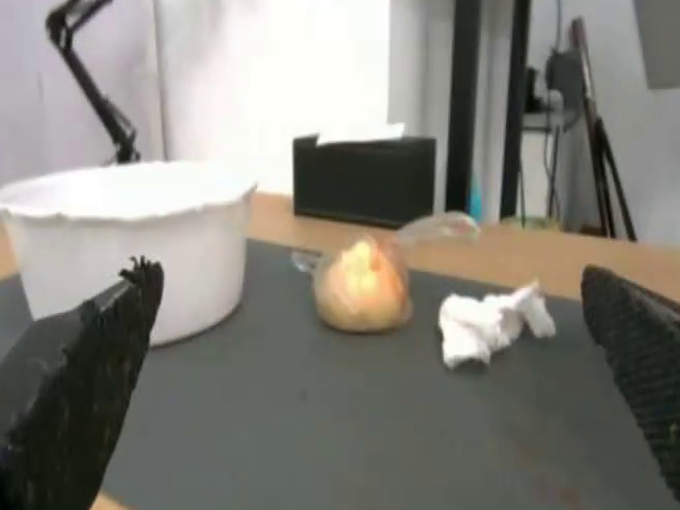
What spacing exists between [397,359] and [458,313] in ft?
0.197

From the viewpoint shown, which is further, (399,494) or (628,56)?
(628,56)

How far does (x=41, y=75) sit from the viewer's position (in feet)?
3.716

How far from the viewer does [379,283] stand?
434 mm

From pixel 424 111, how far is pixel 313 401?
0.782 meters

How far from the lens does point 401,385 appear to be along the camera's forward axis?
37.3 cm

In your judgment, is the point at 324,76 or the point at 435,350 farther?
the point at 324,76

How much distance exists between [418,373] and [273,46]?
72.8cm

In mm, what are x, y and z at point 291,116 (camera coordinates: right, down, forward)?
(-95, -202, 991)

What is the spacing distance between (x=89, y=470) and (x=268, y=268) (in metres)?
0.512

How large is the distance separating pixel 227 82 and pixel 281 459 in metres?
0.857

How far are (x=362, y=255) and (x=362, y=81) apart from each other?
1.712 ft

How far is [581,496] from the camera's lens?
273 mm

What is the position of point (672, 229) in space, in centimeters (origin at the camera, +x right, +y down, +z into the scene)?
(167.3, -9.5, 255.8)

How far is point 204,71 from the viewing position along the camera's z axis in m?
1.077

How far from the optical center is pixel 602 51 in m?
2.567

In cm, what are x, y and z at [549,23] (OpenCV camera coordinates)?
(105.7, -87.6, 258.5)

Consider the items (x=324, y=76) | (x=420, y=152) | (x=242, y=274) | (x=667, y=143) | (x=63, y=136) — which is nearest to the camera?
(x=242, y=274)

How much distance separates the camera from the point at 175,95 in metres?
1.131

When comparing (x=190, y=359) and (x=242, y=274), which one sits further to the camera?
(x=242, y=274)

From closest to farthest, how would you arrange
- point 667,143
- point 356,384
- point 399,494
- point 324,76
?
1. point 399,494
2. point 356,384
3. point 324,76
4. point 667,143

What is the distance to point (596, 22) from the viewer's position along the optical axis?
2.560m

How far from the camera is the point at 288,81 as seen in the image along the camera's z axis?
3.220 feet
